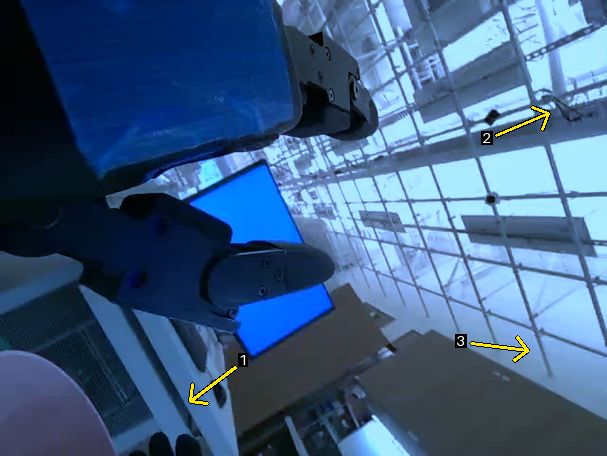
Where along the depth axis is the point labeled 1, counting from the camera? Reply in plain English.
From where the picture was taken, the point labeled 1 is about 0.98 metres away.
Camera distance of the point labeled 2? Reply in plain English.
The point labeled 2 has a depth from the camera of 2.38 metres.
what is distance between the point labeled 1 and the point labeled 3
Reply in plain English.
The straight-line distance between the point labeled 1 and the point labeled 3 is 3.25 metres.
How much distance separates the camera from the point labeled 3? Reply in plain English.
The distance between the camera and the point labeled 3 comes out to 3.23 metres.
